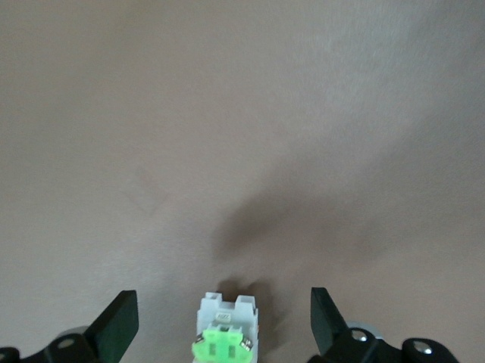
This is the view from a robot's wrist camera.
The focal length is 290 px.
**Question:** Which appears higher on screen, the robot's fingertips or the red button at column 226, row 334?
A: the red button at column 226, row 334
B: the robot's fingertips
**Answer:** B

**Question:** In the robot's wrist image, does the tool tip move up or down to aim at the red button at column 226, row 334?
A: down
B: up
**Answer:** A

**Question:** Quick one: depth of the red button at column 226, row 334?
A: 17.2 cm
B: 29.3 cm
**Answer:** A

